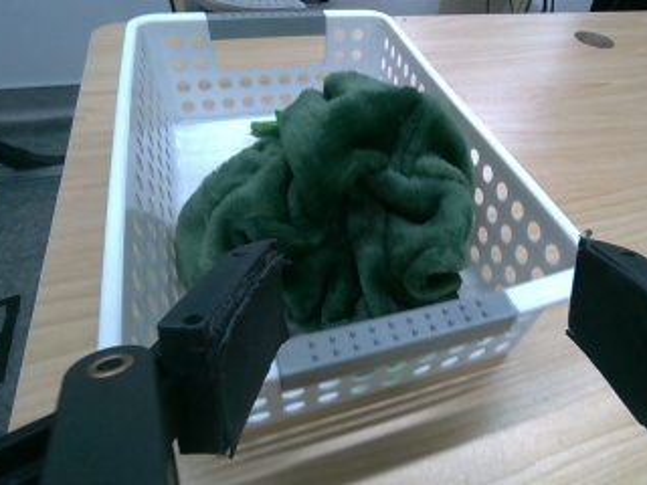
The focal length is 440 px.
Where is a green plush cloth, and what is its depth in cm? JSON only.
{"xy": [371, 188], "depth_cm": 19.5}
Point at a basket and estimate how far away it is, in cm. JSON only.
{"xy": [193, 98], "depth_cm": 30.9}
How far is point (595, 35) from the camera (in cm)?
54.1
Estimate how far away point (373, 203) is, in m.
0.20
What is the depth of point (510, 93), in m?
0.41
